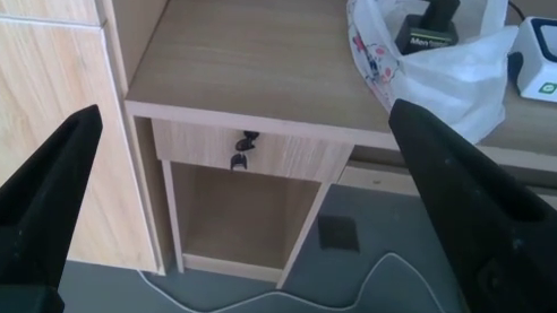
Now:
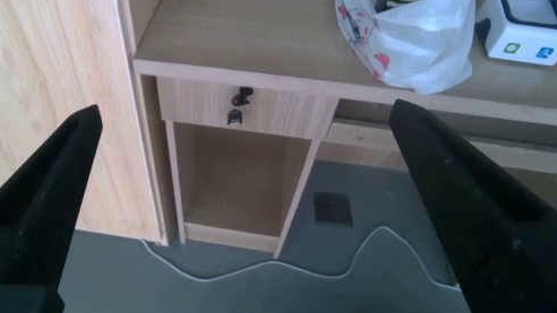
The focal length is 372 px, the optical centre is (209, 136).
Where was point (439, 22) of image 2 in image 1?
[478, 71]
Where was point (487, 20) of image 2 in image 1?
[519, 55]
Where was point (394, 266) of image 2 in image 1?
[404, 297]
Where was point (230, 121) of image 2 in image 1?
[233, 164]
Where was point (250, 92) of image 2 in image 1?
[256, 135]
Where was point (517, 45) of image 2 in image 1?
[555, 85]
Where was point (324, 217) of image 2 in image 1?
[329, 243]
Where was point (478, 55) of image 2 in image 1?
[509, 94]
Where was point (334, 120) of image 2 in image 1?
[348, 163]
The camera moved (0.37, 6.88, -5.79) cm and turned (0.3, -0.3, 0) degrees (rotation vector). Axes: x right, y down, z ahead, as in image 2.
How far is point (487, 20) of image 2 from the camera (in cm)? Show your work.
In image 1: (519, 55)
Lens distortion: small
With the camera's turn undone = (519, 55) rotated by (-0.3, 0.3, 0) degrees = (522, 57)
Shift in y = 57 - 20 = 37 px
Pixels from centre = 57 - 136 = -79 px
Depth = (focal length * move down - pixels from centre * move ahead) / shift = (372 * 6.88 - (-79) * (-5.79)) / 37 = (2559.36 - 457.41) / 37 = 2101.95 / 37 = 56.8 cm
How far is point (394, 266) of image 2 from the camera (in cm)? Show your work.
In image 1: (404, 297)
Lens distortion: small
With the camera's turn undone = (404, 297) rotated by (-0.3, 0.3, 0) degrees = (407, 300)
Shift in y = 300 - 266 = 34 px
Pixels from centre = 300 - 136 = 164 px
Depth = (focal length * move down - pixels from centre * move ahead) / shift = (372 * 6.88 - 164 * (-5.79)) / 34 = (2559.36 - (-949.56)) / 34 = 3508.92 / 34 = 103.2 cm
